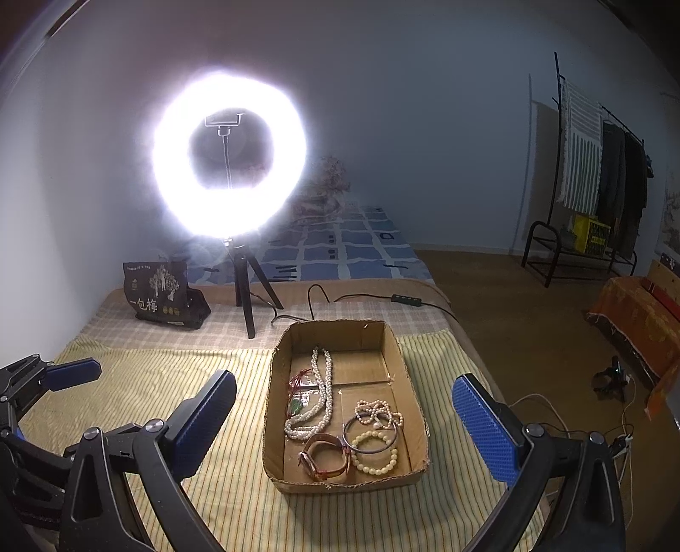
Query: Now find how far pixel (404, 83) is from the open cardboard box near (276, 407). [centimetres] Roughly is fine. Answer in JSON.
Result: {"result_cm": 185}
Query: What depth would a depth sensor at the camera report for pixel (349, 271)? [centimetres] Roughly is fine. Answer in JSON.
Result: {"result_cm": 78}
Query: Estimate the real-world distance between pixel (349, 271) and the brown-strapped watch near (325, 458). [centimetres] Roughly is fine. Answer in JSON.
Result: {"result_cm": 57}
